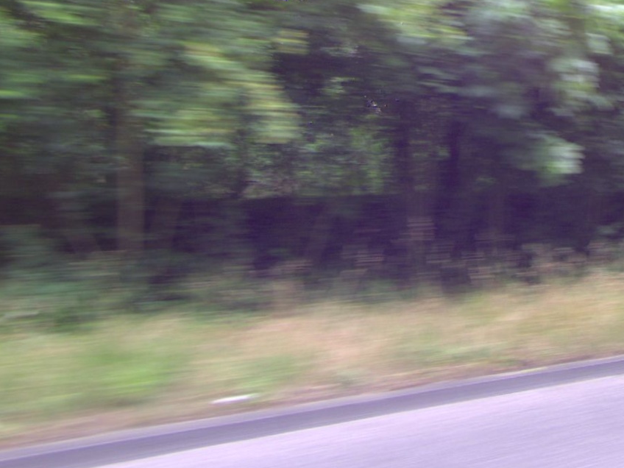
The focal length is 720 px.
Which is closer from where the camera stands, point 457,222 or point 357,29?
point 357,29

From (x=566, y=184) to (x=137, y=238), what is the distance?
15.9 feet

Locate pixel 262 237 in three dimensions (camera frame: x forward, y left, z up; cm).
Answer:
(840, 53, -3)

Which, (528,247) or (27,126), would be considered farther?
(528,247)

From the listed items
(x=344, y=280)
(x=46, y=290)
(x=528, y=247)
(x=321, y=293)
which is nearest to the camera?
(x=46, y=290)

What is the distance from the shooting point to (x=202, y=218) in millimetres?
7296

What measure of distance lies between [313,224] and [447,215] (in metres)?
1.62

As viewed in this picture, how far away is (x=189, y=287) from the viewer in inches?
265

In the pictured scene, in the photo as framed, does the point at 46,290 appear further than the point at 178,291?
No

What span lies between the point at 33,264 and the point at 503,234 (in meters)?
5.38

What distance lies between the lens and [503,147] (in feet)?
23.9

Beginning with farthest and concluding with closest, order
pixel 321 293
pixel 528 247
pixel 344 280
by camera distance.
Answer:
pixel 528 247, pixel 344 280, pixel 321 293

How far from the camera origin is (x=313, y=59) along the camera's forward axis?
7.51 meters

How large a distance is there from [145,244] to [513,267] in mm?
4023

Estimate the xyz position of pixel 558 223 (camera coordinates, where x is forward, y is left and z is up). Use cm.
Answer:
(994, -350, 12)

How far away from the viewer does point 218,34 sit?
4951mm

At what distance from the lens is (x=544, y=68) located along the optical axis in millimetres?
5718

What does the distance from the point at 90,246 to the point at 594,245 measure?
562 cm

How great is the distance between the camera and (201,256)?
24.0 ft

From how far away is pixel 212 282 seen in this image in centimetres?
682

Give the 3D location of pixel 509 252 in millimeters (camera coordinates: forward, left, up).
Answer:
(8203, -2284, -216)

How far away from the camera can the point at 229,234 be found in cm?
823

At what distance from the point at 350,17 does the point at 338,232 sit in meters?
3.24
